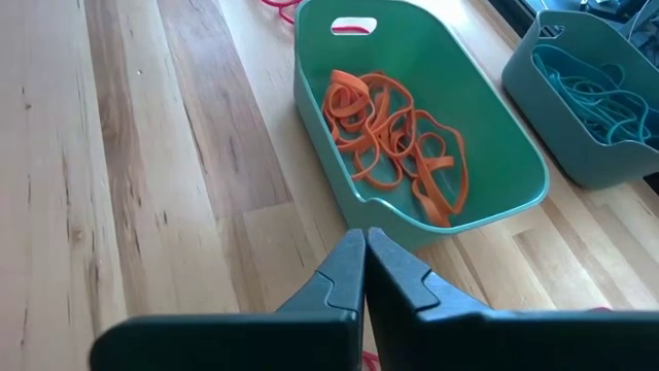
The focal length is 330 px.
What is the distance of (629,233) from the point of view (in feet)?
0.851

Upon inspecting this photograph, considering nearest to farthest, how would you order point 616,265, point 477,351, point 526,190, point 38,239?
point 477,351 → point 38,239 → point 526,190 → point 616,265

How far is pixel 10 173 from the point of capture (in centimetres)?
15.5

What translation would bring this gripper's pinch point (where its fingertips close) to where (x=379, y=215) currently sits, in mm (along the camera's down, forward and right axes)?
(-5, 35, 8)

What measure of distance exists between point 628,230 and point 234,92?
0.314 m

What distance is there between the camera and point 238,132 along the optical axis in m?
0.203

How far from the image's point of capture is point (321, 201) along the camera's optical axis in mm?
195

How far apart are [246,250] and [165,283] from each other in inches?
1.52

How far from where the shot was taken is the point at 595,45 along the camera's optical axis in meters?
0.304

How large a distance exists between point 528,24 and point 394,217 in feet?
1.145

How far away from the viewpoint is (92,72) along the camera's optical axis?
7.65 inches

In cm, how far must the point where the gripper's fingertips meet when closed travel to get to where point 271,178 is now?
9.9

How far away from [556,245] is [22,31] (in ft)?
1.192

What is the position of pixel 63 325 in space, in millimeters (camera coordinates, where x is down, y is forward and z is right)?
(56, 133, -109)

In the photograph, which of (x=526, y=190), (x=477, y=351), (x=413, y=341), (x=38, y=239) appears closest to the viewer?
(x=477, y=351)

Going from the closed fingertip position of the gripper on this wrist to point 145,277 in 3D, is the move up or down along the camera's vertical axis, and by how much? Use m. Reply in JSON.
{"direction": "down", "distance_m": 0.023}

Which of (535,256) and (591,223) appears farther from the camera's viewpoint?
(591,223)

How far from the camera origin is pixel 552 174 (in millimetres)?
268

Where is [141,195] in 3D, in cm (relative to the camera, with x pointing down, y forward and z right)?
(0.5, 16.7, -9.8)

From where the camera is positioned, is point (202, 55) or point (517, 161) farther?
point (202, 55)

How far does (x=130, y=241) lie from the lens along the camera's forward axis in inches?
6.11

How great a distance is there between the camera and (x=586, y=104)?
0.260 metres

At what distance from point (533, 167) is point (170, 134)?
200mm

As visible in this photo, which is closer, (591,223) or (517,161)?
(517,161)

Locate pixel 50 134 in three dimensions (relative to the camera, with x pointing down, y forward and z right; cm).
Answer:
(-2.6, 16.9, -14.6)

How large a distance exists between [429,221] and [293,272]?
84mm

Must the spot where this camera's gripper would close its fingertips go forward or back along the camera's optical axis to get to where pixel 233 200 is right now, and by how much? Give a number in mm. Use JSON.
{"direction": "forward", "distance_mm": 71}
